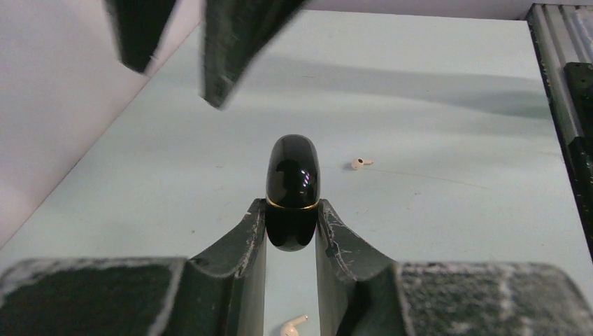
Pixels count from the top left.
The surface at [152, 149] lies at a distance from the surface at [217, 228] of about 7.7 inches.
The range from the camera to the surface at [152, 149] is 19.1 inches.
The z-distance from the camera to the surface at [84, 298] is 1.4 inches.
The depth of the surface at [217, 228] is 15.3 inches.
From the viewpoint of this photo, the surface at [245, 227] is 4.1 inches away.
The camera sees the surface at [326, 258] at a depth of 3.4 inches.
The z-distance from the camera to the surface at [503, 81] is 19.8 inches.
